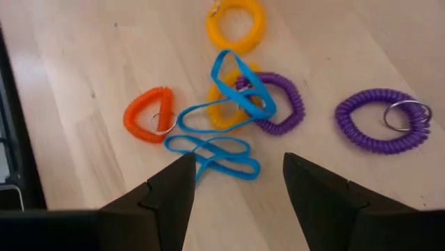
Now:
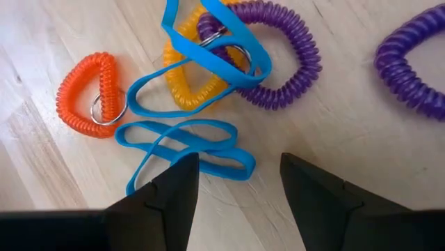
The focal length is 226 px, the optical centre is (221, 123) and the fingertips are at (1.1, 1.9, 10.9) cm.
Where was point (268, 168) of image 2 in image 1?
[268, 174]
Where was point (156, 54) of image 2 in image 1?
[200, 93]
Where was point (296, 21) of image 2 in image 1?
[292, 86]
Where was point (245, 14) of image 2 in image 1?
[263, 78]
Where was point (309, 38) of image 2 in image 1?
[298, 96]
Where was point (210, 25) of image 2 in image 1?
[243, 82]
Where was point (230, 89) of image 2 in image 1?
[251, 119]
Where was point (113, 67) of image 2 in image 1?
[170, 97]
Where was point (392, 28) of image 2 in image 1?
[344, 98]
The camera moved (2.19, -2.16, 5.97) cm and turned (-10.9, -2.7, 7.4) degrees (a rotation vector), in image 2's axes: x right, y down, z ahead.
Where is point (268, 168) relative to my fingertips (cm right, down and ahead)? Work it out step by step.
In image 1: (268, 174)
Lens distortion: small
With the camera's turn undone = (268, 174) rotated by (10.9, 2.7, -7.4) degrees = (281, 124)
Shift in y = 124 - 168 = -44 px
Pixels from centre = 124 - 123 = 1 px
Depth = (focal length × move down - pixels from centre × move ahead) / shift = (226 × (-2.16) - 1 × 5.97) / (-44) = (-488.16 - 5.97) / (-44) = -494.13 / (-44) = 11.2 cm
Right of the camera = (x - centre x) × depth / focal length = (268 - 221) × 11.2 / 226 = 2.3 cm
Down from the camera = (y - centre y) × depth / focal length = (168 - 123) × 11.2 / 226 = 2.2 cm
Offset = (right, down, depth) - fingertips = (2.3, 2.2, 11.2) - (1.1, 1.9, 10.9) = (1.2, 0.3, 0.3) cm
Would the fingertips close on that exact spot? yes
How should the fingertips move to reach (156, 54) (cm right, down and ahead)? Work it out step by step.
In image 1: (200, 93)
Lens distortion: small
With the camera's turn undone = (200, 93) rotated by (10.9, 2.7, -7.4) degrees = (203, 50)
Shift in x = 203 - 156 = 47 px
Pixels from centre = 203 - 221 = -18 px
Depth = (focal length × move right - pixels from centre × move ahead) / shift = (226 × 2.19 - (-18) × 5.97) / 47 = (494.94 - (-107.46)) / 47 = 602.4 / 47 = 12.8 cm
Right of the camera = (x - centre x) × depth / focal length = (156 - 221) × 12.8 / 226 = -3.7 cm
Down from the camera = (y - centre y) × depth / focal length = (54 - 123) × 12.8 / 226 = -3.9 cm
Offset = (right, down, depth) - fingertips = (-3.7, -3.9, 12.8) - (1.1, 1.9, 10.9) = (-4.8, -5.8, 1.9) cm
Would the fingertips close on that exact spot? no
